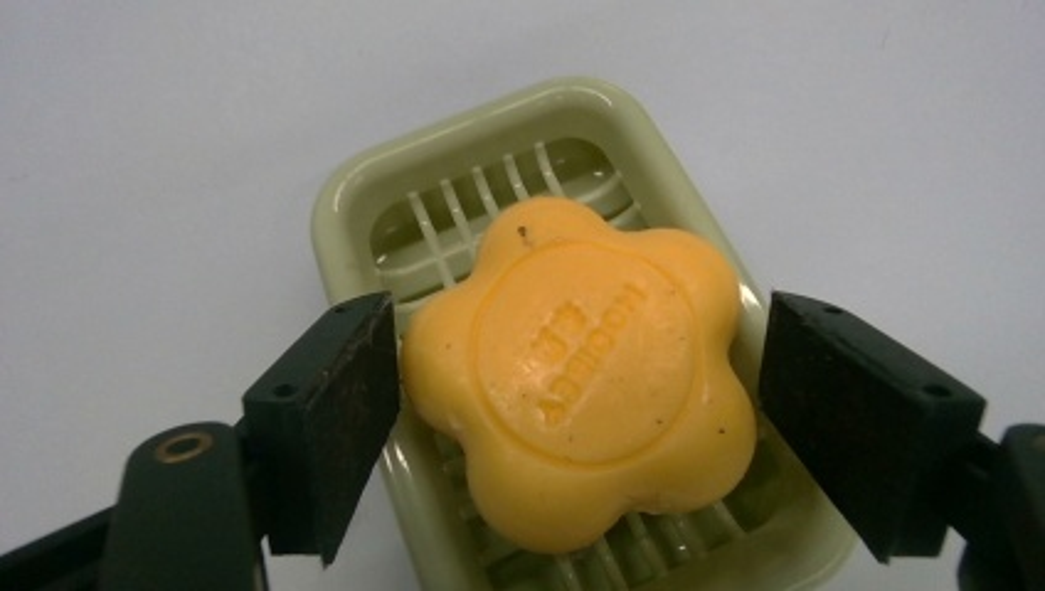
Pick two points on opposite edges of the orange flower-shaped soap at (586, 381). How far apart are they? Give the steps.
True size ≈ 5.2 cm
Endpoints: (527, 203), (630, 512)
Size in the image = √((630 - 527)² + (512 - 203)²) = 326 px
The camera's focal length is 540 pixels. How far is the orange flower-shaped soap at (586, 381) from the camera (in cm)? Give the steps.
Depth = focal length · true size / size in the image = 540 · 5.2 / 326 = 8.6 cm
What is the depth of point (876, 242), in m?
0.146
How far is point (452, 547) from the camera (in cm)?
9.8
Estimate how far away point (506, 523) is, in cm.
8.4
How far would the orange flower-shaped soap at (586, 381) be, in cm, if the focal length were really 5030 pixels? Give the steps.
Depth = focal length · true size / size in the image = 5030 · 5.2 / 326 = 80.2 cm
